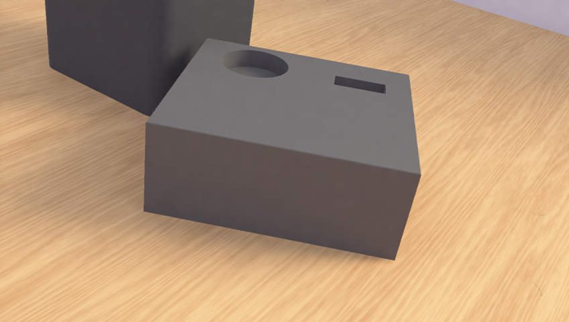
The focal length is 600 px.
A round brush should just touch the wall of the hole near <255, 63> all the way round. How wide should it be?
47 mm
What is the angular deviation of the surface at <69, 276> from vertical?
90°
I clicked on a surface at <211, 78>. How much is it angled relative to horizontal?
0°
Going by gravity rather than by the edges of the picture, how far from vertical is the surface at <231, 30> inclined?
0°
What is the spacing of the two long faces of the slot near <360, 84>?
15 mm
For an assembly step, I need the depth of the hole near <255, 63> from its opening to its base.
13 mm
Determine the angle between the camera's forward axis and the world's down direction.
59°
